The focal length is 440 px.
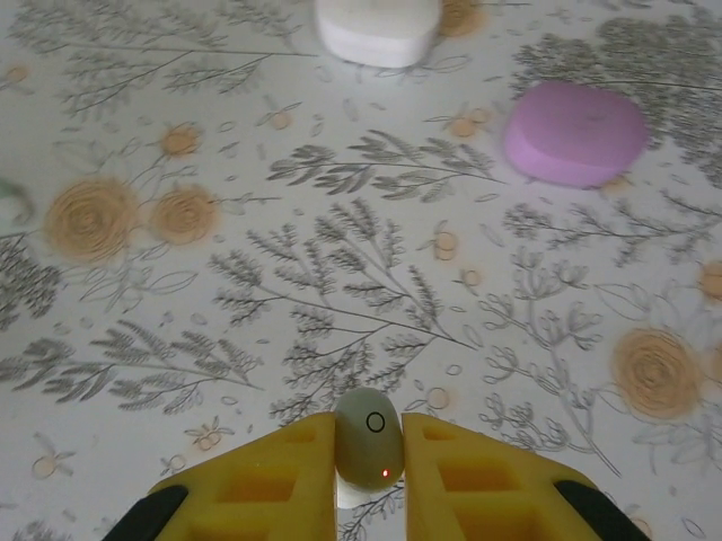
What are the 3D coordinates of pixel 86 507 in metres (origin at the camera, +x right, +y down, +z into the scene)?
(-0.109, 0.093, 0.170)

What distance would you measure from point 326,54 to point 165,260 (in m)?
0.13

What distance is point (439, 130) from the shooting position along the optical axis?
0.22 m

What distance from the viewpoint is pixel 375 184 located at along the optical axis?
208mm

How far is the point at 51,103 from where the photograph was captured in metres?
0.21

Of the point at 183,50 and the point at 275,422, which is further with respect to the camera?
the point at 183,50

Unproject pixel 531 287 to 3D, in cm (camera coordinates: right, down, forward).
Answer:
(7.6, 0.8, 19.9)

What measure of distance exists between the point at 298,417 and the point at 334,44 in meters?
0.17

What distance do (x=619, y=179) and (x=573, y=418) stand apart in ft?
0.38

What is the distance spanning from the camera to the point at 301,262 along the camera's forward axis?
198 mm

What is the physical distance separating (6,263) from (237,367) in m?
0.11

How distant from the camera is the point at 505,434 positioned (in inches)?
7.20

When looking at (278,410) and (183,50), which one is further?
(183,50)

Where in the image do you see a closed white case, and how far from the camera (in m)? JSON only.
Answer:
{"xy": [376, 28], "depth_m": 0.201}

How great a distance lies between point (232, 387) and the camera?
0.602 feet

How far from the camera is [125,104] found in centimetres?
21.4

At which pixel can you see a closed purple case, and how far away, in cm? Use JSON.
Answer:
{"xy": [575, 130], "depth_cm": 18.8}

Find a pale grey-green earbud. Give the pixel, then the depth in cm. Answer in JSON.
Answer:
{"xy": [368, 441], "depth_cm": 8.9}

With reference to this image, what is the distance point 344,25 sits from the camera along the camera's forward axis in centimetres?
20.2

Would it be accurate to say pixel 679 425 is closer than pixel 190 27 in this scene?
Yes
